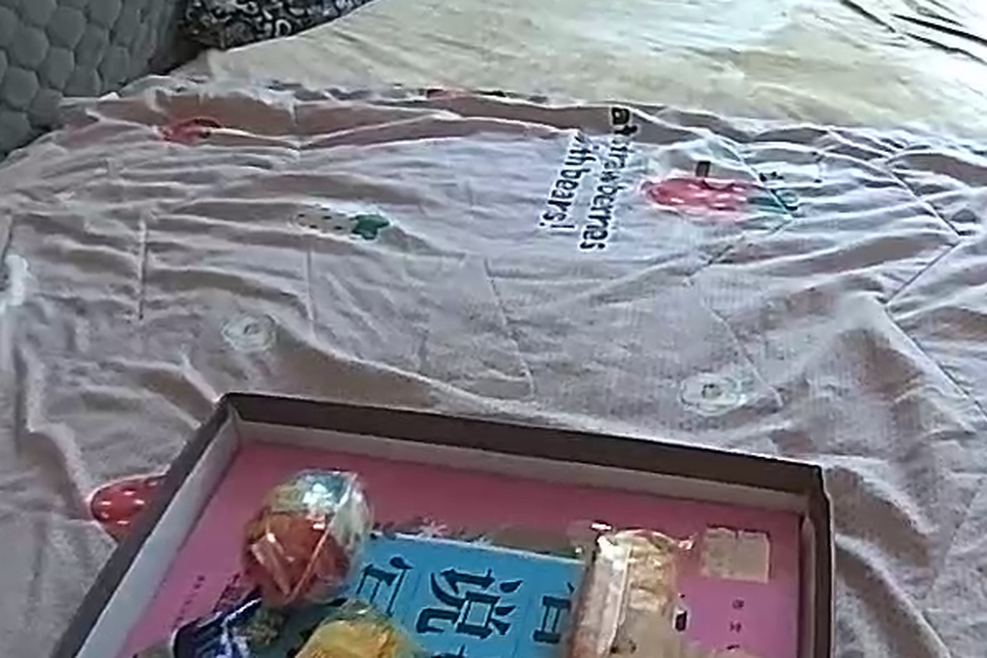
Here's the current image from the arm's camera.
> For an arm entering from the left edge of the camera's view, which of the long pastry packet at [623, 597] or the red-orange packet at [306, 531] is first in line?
The red-orange packet
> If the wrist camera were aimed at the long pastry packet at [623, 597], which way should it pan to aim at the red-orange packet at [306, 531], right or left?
Left
